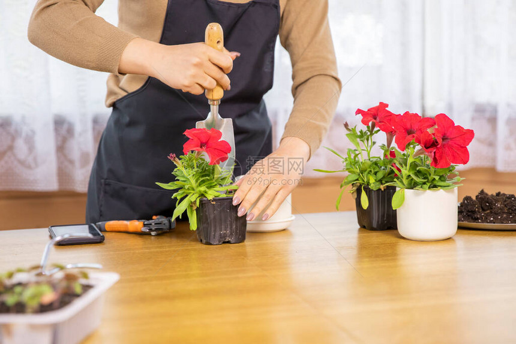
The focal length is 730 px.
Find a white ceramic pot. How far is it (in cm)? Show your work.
Pixel: (428, 215)
Opposite edges: (398, 223), (456, 207)
Apparent size = √((456 − 398)² + (223 − 207)²) = 60 px
True size ≈ 10.6 cm
Distance from the camera = focal length × true size / apparent size = 730 × 10.6 / 60 = 129.0 cm
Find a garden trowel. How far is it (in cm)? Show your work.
Pixel: (215, 99)
Opposite edges: (212, 23), (225, 170)
Apparent size = √((225 − 212)² + (170 − 23)²) = 148 px
True size ≈ 26.5 cm
Distance from the camera = focal length × true size / apparent size = 730 × 26.5 / 148 = 130.7 cm
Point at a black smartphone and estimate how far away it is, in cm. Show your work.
Pixel: (75, 231)
Opposite edges: (48, 232), (103, 235)
Apparent size = √((103 − 48)² + (235 − 232)²) = 55 px
True size ≈ 9.9 cm
Distance from the camera = focal length × true size / apparent size = 730 × 9.9 / 55 = 131.4 cm
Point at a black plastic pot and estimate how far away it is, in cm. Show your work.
Pixel: (219, 222)
Opposite edges: (198, 206), (244, 240)
Apparent size = √((244 − 198)² + (240 − 206)²) = 57 px
True size ≈ 9.7 cm
Distance from the camera = focal length × true size / apparent size = 730 × 9.7 / 57 = 124.2 cm
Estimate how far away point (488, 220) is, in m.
1.339
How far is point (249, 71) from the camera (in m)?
1.559
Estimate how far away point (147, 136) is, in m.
1.538
